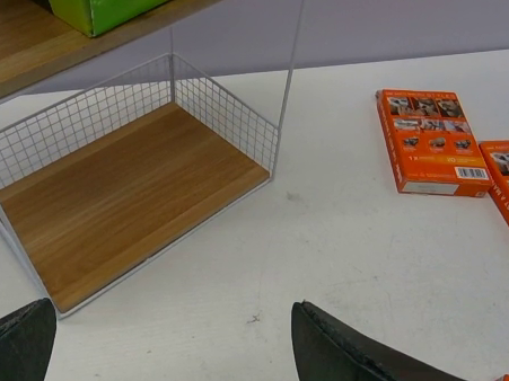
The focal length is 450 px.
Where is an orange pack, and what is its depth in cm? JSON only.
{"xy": [436, 157], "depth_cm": 52.5}
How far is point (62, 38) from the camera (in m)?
0.277
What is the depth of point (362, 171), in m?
0.547
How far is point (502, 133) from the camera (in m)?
0.581
